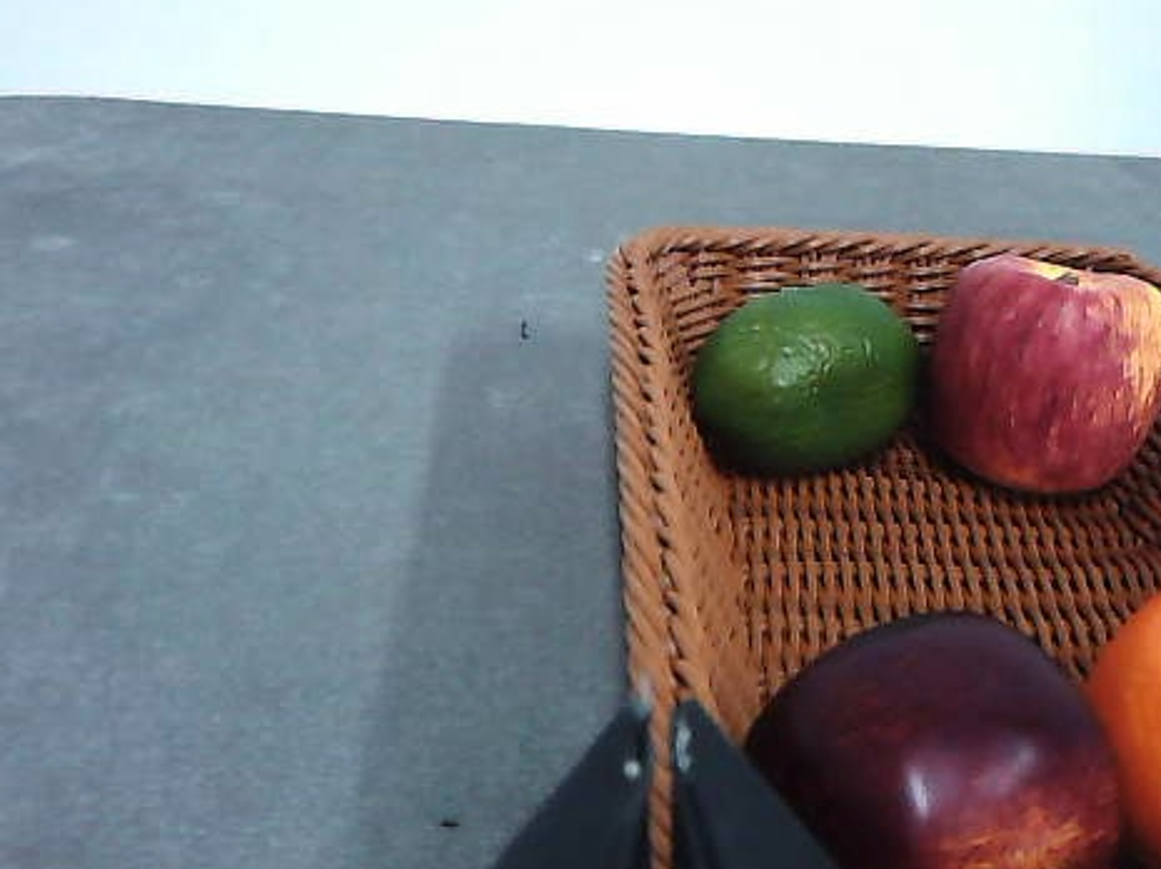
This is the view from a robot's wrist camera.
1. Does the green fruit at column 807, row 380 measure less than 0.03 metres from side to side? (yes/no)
No
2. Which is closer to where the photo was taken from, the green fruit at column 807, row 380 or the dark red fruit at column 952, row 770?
The dark red fruit
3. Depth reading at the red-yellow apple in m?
0.328 metres
